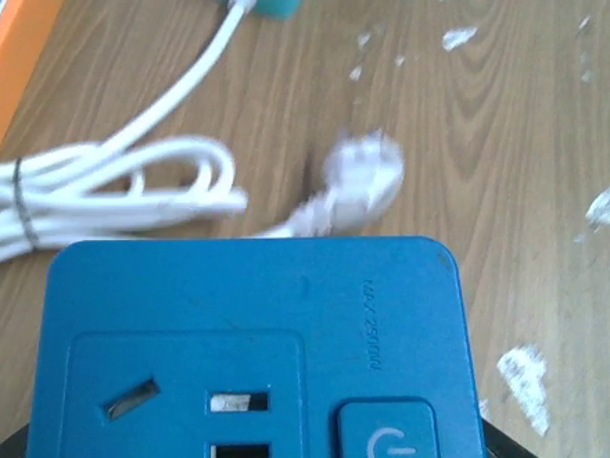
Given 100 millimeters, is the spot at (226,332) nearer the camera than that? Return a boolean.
true
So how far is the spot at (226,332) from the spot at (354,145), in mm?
~167 millimeters
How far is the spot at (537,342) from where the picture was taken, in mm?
~230 millimeters
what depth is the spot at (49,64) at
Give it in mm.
~282 millimeters
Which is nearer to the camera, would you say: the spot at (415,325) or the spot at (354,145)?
the spot at (415,325)
